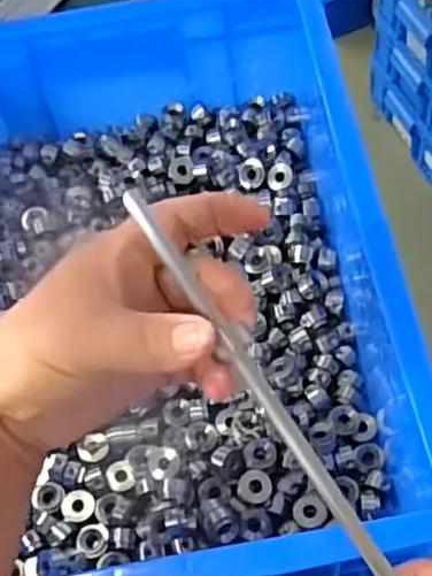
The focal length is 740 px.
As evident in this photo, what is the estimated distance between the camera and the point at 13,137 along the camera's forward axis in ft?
2.04

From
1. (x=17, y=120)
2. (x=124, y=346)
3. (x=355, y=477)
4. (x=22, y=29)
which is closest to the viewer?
(x=124, y=346)

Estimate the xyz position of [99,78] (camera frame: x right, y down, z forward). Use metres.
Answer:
(-0.088, -0.157, 0.598)

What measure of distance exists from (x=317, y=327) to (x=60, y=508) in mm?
198

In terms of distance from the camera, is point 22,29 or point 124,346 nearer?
point 124,346

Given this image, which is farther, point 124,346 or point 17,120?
point 17,120

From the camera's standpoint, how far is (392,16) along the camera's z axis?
1.54m

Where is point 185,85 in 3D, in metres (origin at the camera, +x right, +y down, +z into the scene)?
(-0.022, -0.154, 0.602)

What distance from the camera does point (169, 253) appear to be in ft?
1.03

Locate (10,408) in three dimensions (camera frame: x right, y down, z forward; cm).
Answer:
(-8.5, 5.1, 30.7)

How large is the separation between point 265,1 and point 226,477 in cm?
33.6

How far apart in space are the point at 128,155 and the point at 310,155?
0.14 m

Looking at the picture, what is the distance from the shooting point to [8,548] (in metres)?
0.32

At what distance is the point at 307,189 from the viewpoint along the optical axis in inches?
21.84

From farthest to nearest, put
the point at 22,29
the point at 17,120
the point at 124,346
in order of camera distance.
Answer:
the point at 17,120
the point at 22,29
the point at 124,346

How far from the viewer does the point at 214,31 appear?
56.2 centimetres

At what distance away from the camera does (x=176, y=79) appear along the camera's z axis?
59.7cm

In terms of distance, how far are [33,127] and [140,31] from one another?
119 millimetres

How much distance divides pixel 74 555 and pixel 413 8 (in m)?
1.33

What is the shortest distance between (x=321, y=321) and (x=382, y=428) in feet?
0.27

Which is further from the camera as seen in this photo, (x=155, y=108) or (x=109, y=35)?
(x=155, y=108)

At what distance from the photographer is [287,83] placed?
2.064ft

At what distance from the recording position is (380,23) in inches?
62.67
